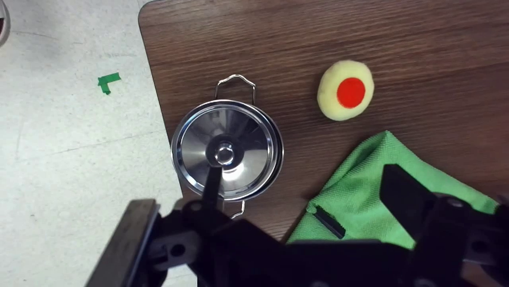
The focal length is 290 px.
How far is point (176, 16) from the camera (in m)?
0.260
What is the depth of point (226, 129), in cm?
25.0
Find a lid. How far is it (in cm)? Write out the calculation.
Pixel: (225, 136)
Edges: (173, 135), (276, 163)
Span in the image = √((276 − 173)² + (163 − 135)²) = 107 px
True span ≈ 9.3 cm
Depth = focal length × true span ÷ span in the image = 290 × 9.3 ÷ 107 = 25.2 cm
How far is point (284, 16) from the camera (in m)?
0.263
